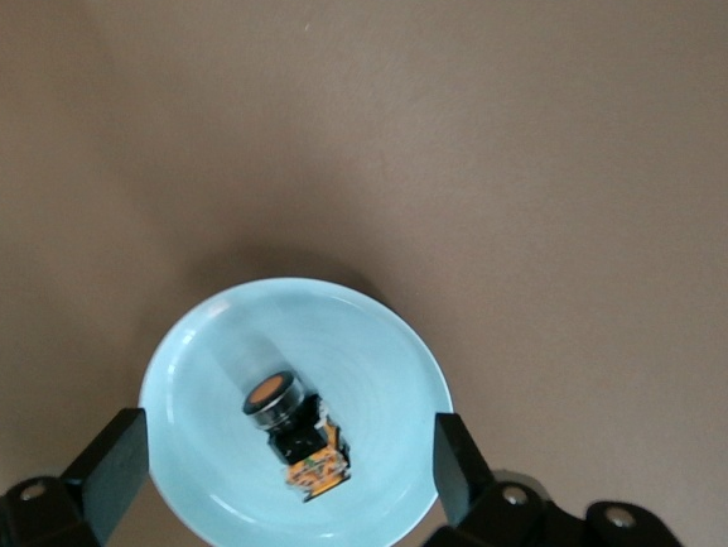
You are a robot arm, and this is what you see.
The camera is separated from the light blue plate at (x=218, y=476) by 305 millimeters.
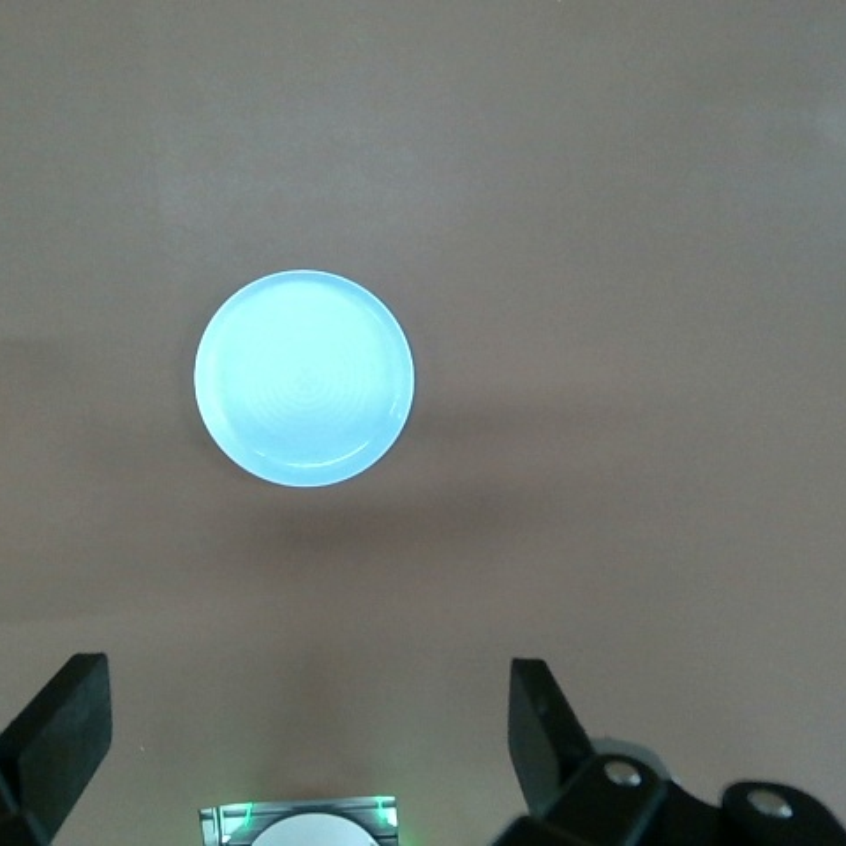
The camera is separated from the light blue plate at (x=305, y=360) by 584 millimeters.
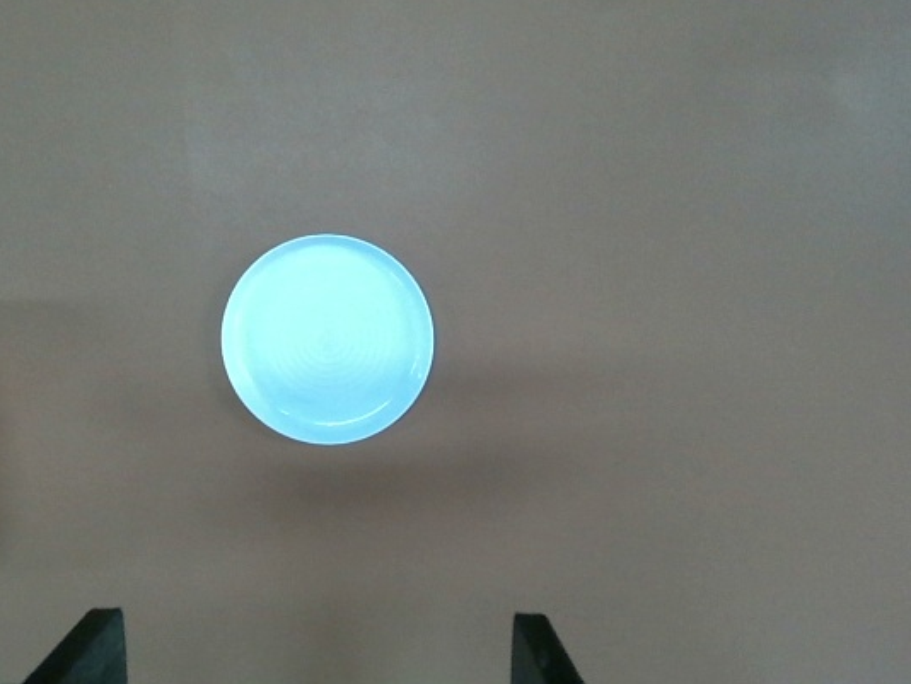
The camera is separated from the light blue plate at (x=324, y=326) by 584 millimeters.
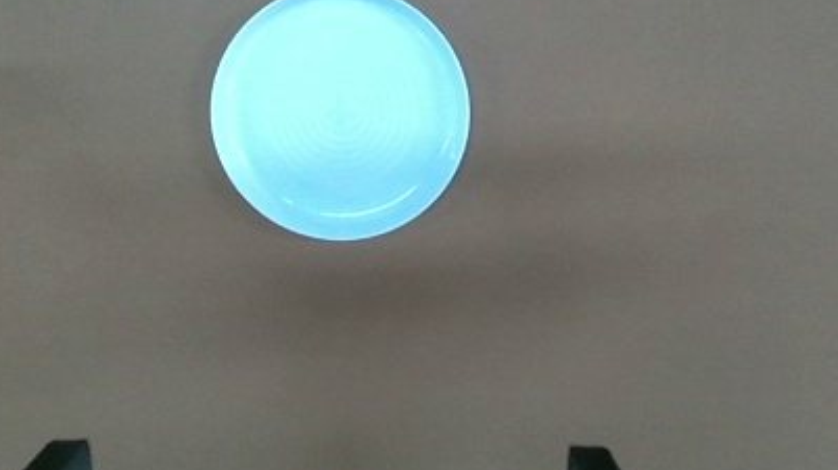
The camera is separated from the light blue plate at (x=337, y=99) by 586 millimeters.
